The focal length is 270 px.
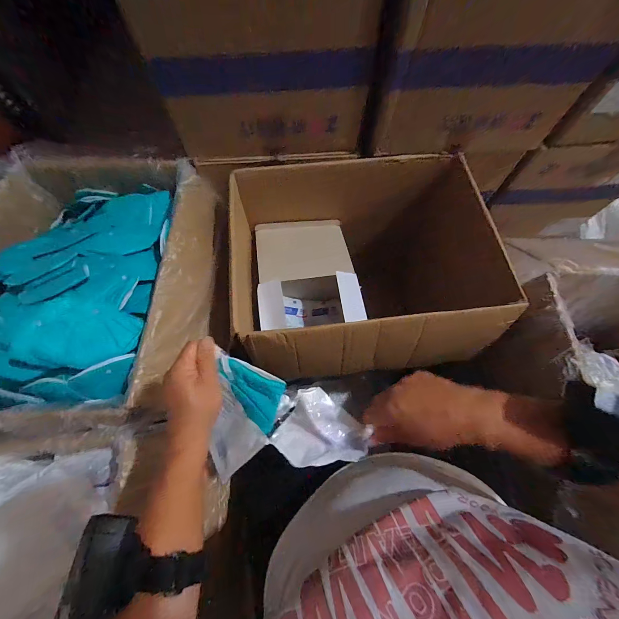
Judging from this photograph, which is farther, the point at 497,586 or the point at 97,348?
the point at 97,348

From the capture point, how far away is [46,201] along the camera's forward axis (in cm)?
68.9

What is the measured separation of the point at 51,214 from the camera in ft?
2.337

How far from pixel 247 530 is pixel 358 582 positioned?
14.33 inches

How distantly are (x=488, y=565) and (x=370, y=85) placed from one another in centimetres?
74.1

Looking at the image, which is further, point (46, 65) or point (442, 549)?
point (46, 65)

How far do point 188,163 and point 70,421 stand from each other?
57.5 cm

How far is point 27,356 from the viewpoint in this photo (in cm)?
44.3

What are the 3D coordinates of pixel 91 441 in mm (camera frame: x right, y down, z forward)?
(-356, 216, 447)

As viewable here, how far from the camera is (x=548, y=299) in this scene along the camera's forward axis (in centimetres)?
51.9

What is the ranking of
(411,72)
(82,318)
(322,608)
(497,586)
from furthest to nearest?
(411,72), (82,318), (322,608), (497,586)

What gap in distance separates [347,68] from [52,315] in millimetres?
728

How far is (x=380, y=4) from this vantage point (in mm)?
475

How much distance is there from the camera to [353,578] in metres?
0.207

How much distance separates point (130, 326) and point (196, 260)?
191mm

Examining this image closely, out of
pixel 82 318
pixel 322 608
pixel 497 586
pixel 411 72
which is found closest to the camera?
pixel 497 586

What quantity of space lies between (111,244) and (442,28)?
29.59 inches

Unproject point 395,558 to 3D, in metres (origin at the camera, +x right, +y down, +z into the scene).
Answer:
(0.067, 0.194, 0.213)

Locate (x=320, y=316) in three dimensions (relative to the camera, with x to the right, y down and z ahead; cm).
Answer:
(3.3, 2.2, 86.8)

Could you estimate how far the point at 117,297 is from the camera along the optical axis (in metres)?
0.502

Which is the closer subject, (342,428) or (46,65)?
(342,428)

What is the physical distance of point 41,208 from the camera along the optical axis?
698mm

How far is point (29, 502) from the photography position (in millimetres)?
376
